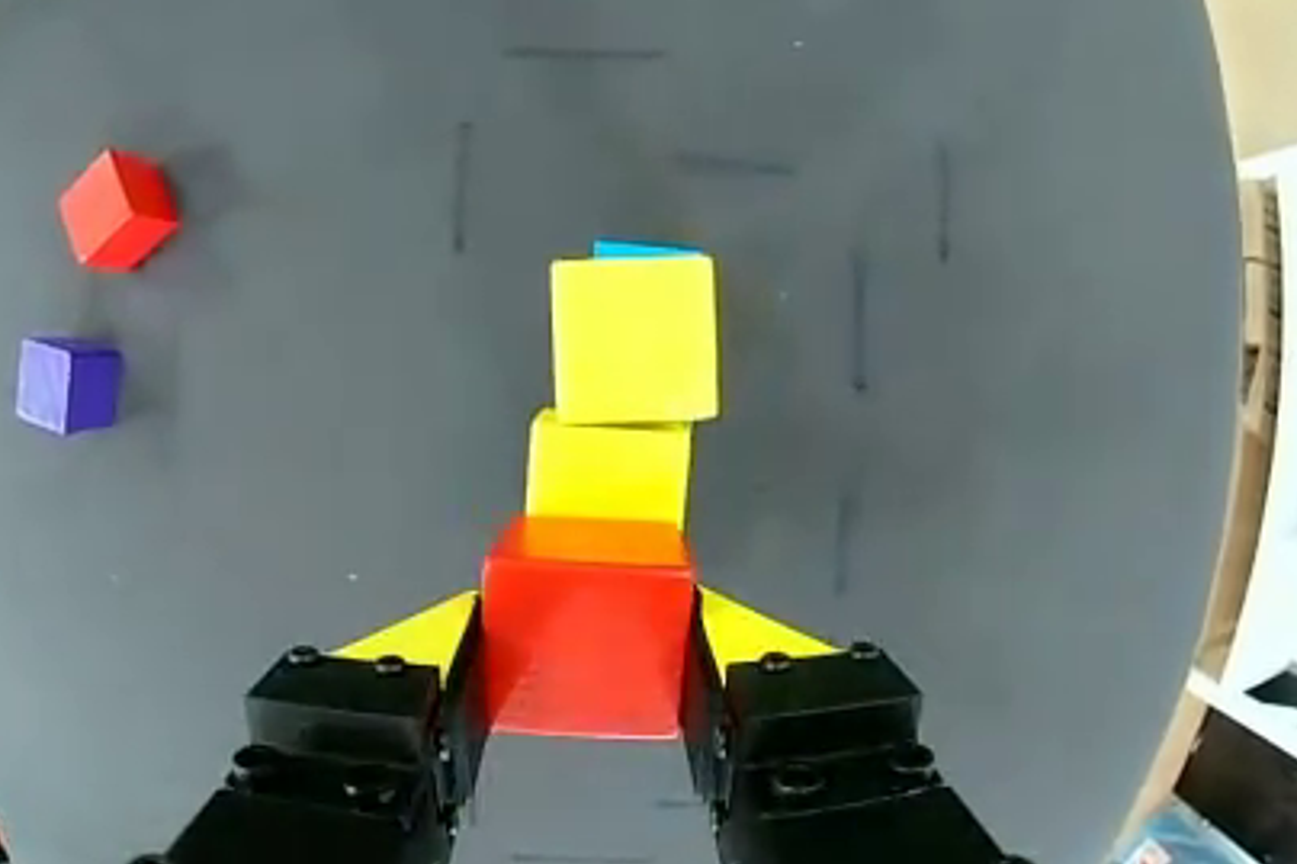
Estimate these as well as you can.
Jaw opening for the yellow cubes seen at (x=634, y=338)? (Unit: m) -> About 0.030 metres.
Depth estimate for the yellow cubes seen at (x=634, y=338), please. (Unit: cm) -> About 12.3 centimetres.
